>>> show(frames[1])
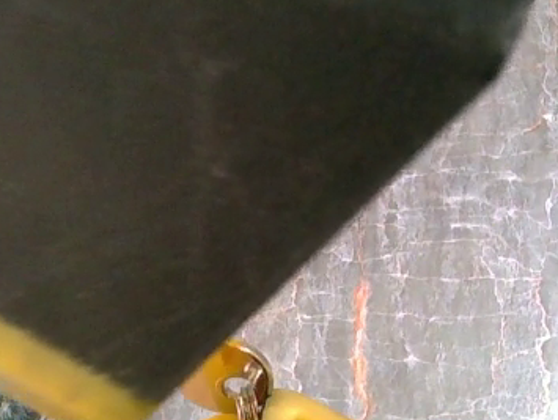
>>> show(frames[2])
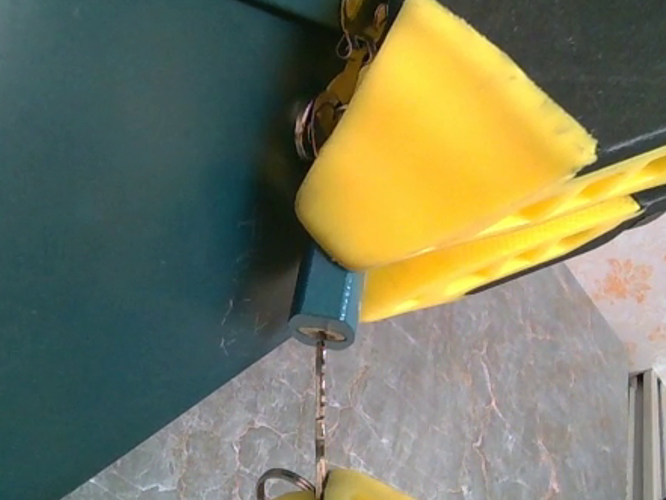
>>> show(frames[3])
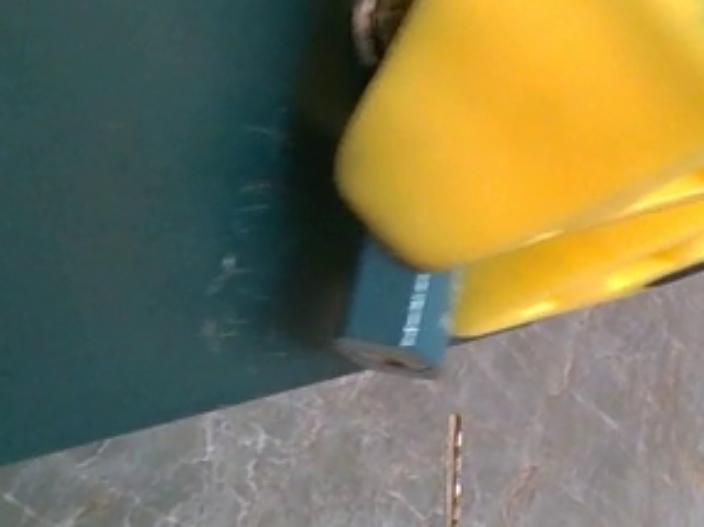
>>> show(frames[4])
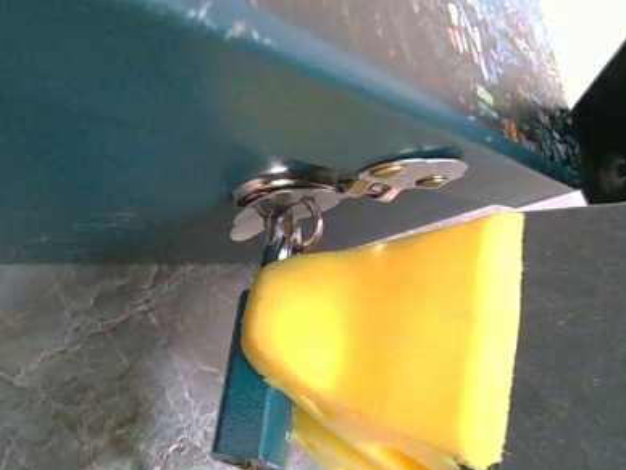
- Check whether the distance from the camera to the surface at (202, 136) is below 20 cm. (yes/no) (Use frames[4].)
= yes
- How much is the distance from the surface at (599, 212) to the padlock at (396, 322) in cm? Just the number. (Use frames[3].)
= 2.1
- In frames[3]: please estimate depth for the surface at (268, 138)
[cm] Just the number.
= 8.7
